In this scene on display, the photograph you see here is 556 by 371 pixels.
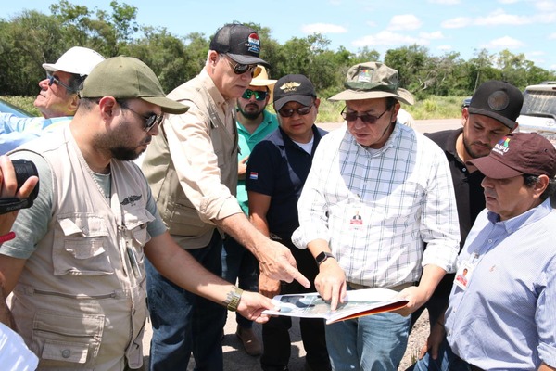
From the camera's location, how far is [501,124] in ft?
9.12

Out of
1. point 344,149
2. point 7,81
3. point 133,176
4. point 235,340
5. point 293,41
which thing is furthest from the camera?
point 293,41

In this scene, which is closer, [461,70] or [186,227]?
[186,227]

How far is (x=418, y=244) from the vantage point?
94.1 inches

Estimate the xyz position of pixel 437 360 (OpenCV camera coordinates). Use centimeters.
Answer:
(89, 97, 262)

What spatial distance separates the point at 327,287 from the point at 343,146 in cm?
76

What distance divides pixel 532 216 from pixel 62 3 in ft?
140

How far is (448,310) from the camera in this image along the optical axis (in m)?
2.37

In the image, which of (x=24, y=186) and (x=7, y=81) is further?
(x=7, y=81)

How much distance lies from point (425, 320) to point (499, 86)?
2.20m

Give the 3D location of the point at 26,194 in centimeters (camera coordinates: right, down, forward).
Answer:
(-73, 3, 137)

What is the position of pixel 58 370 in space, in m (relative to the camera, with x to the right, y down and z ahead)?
(-0.82, 0.69, 1.77)

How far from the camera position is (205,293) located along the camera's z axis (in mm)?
2322

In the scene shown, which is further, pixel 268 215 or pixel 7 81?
pixel 7 81

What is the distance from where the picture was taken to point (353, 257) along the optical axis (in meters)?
2.34

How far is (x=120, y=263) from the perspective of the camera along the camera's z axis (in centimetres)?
188

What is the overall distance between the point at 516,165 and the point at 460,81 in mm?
48306

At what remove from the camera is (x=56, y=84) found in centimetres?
310

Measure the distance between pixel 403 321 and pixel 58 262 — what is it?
1.58m

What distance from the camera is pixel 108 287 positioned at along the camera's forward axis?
1.83m

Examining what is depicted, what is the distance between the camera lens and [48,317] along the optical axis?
1.73 m

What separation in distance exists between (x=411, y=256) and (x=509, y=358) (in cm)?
60

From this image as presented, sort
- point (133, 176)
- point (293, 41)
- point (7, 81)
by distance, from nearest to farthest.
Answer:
point (133, 176), point (7, 81), point (293, 41)
